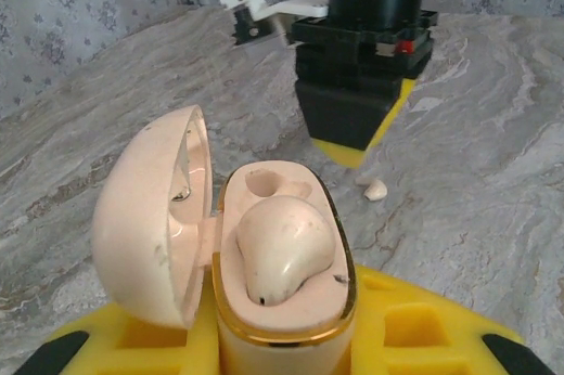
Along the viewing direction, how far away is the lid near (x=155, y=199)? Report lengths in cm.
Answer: 6
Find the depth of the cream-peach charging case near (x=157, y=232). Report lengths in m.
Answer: 0.06
